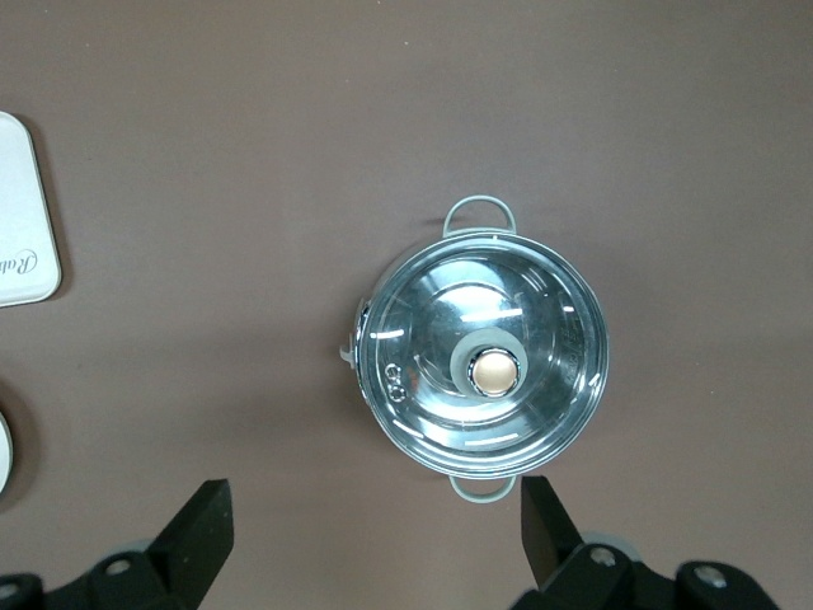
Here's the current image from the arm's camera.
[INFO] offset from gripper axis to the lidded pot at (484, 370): right by 76 mm, then down by 23 mm
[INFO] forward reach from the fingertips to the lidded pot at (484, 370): 251 mm
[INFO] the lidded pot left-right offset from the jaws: right by 76 mm
